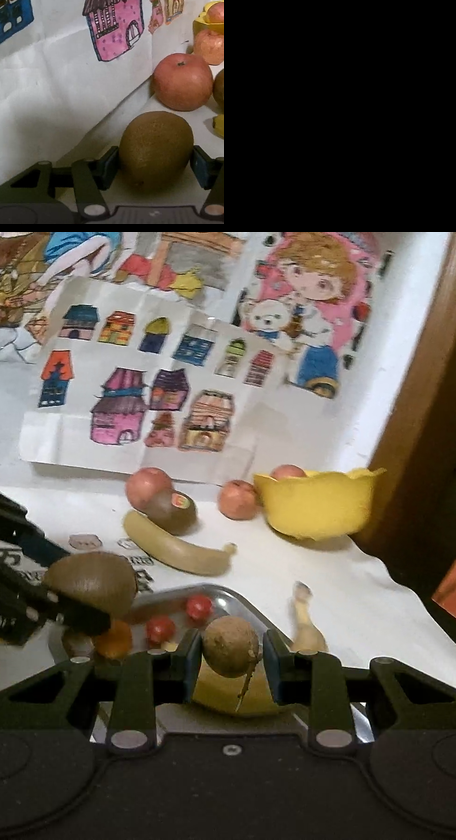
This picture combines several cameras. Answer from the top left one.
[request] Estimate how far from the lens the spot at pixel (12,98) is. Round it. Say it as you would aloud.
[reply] Ten centimetres.
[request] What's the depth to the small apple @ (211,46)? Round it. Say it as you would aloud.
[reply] Twenty-nine centimetres.
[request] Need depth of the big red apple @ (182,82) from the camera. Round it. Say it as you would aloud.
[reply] Twenty centimetres.
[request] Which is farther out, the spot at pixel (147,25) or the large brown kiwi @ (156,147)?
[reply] The spot at pixel (147,25).
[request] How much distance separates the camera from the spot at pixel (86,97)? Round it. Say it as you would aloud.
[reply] Fifteen centimetres.
